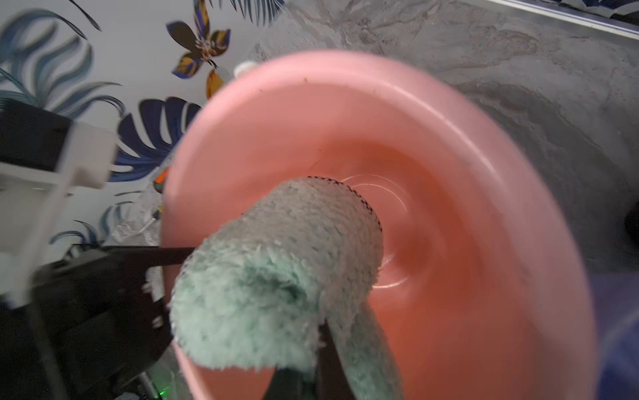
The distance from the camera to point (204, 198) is 16.8 centimetres.
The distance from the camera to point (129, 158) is 39.2 centimetres.
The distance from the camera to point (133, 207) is 41.1 centimetres.
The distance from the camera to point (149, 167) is 42.5 centimetres.
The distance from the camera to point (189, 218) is 16.5 centimetres.
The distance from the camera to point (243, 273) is 7.4 centimetres.
